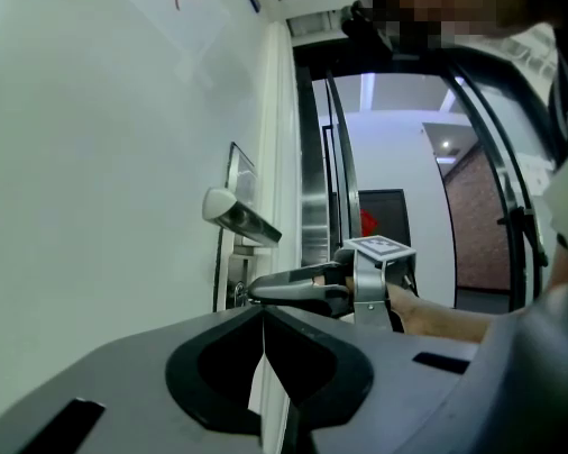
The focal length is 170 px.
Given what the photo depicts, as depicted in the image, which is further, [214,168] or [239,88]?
[239,88]

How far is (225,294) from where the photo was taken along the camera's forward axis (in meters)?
0.175

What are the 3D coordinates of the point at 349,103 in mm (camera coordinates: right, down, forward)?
(1490, -2619, 3133)

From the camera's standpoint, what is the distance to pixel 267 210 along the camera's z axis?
27.5 centimetres

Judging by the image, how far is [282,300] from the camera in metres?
0.169

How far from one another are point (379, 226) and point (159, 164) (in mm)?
4631

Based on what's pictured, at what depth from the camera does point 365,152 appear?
3557 mm

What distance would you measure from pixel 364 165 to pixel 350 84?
1.787m

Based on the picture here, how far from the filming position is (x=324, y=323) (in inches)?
3.28

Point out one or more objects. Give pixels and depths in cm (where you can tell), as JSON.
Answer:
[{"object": "lever handle", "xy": [240, 218], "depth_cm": 10.2}, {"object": "glass entrance", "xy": [497, 164]}]

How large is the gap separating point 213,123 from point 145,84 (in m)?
0.094

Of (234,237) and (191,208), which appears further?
(234,237)

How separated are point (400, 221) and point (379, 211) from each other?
21.86 inches

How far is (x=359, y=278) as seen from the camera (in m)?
0.146

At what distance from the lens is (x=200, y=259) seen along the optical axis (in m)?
0.157

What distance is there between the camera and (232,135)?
214 mm

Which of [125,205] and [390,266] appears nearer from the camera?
[125,205]

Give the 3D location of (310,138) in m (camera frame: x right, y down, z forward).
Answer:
(0.124, -0.389, 0.705)
